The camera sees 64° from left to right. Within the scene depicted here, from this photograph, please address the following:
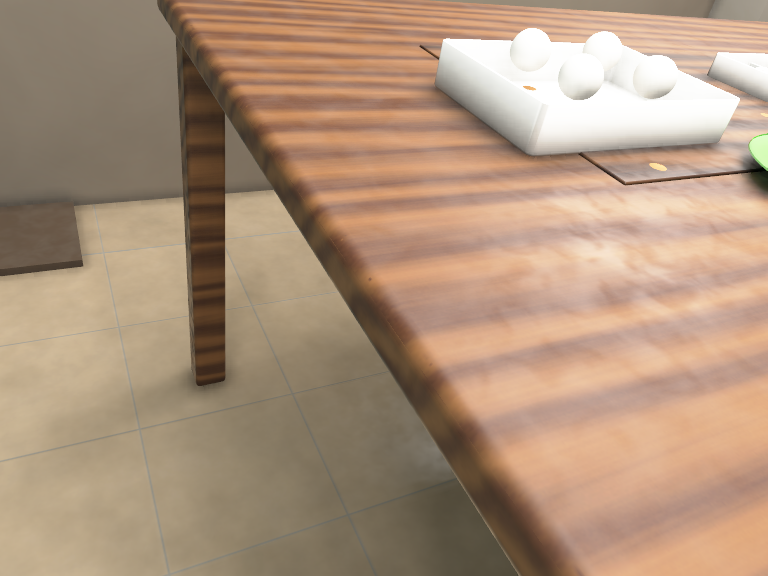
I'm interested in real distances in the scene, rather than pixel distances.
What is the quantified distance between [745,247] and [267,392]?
97.9 centimetres

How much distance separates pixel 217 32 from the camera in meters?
0.703

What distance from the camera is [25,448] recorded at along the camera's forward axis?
107.2 centimetres

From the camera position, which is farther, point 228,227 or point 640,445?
point 228,227

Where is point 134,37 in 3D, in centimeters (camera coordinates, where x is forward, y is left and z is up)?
(151.9, 62.0, 62.3)

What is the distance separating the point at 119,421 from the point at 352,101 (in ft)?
2.772

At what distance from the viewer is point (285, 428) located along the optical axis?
119.4 cm

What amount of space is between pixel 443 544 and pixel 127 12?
4.564ft

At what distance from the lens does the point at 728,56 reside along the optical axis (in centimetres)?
88.5

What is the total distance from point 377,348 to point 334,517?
0.793 m

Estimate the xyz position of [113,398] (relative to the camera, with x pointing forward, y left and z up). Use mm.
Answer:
(1189, 526, -215)

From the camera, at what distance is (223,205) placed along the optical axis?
1.019 metres

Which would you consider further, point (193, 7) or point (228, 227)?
point (228, 227)

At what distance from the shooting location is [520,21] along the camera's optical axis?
39.70 inches

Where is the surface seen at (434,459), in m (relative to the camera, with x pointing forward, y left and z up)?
(1.188, -0.098, -0.333)

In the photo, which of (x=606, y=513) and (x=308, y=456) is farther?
(x=308, y=456)

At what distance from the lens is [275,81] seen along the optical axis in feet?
1.976

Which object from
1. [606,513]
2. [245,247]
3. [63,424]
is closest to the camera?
[606,513]

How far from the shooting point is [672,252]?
442 mm

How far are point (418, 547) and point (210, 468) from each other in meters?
0.392

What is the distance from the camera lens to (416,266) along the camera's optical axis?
37.7cm

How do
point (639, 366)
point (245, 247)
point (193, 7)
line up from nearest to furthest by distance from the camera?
1. point (639, 366)
2. point (193, 7)
3. point (245, 247)

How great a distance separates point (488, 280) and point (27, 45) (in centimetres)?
149.7
